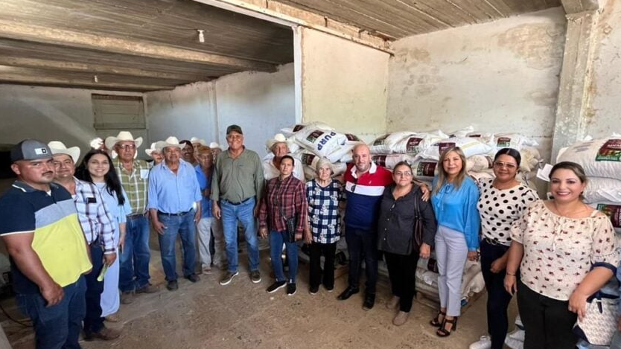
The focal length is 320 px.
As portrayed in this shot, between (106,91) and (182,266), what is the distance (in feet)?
34.8

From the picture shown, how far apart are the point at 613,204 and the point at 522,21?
296 centimetres

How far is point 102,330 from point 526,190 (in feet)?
10.6

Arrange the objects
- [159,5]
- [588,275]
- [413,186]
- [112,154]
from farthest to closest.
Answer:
[159,5]
[112,154]
[413,186]
[588,275]

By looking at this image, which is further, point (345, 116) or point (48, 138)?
point (48, 138)

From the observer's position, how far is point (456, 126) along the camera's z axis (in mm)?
4579

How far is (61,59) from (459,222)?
7.81 metres

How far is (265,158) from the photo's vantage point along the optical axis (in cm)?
380

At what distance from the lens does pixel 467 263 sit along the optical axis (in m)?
2.57

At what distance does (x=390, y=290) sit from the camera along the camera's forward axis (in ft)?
10.3

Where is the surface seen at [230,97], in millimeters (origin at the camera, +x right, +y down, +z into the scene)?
(-2072, -2007, 8621)

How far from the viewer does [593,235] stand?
4.94 ft

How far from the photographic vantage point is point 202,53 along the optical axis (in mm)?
6032

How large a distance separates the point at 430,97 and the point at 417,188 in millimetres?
2862

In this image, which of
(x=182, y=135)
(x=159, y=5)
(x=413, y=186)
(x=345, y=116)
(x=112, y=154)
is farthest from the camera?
(x=182, y=135)

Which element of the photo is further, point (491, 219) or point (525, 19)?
point (525, 19)

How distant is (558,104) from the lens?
3.59 meters

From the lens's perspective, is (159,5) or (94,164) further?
(159,5)

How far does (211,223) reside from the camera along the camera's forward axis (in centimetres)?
370

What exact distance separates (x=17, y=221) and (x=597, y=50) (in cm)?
516

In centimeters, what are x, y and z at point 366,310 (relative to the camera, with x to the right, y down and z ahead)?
(51, 122, 281)

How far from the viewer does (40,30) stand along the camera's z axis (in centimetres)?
454

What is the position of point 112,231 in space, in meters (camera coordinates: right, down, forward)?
(-1.42, 0.41, 2.41)
